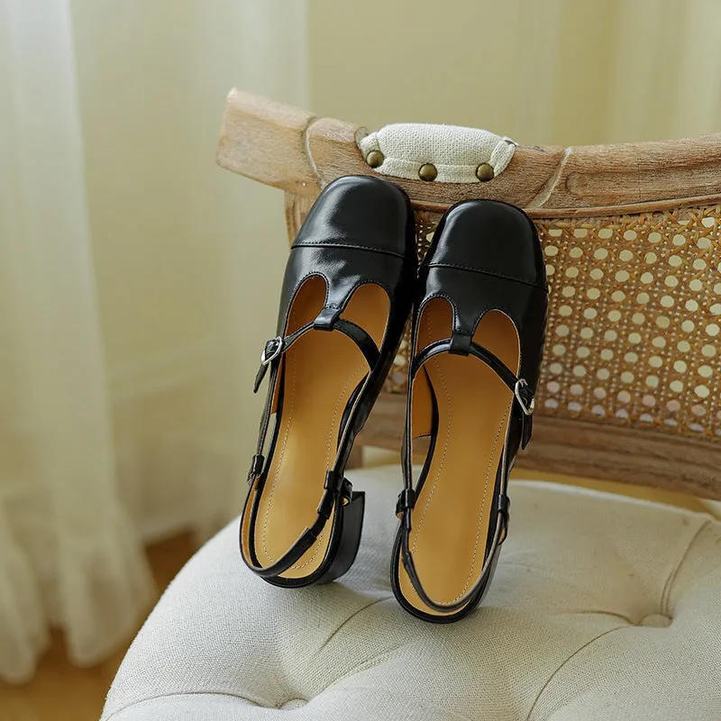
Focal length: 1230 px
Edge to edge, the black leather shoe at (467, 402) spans 6.8 cm.
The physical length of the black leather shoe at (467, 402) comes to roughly 23.2 cm.
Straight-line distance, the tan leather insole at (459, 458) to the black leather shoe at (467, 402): 3.3 cm.
